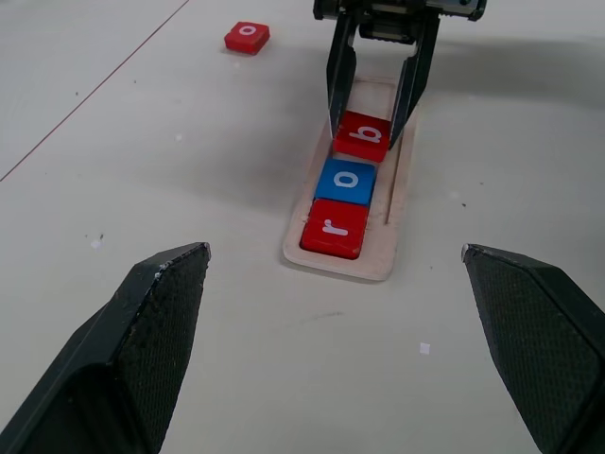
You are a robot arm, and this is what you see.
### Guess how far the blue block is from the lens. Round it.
21cm from the camera.

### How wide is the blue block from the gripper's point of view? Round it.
About 3cm.

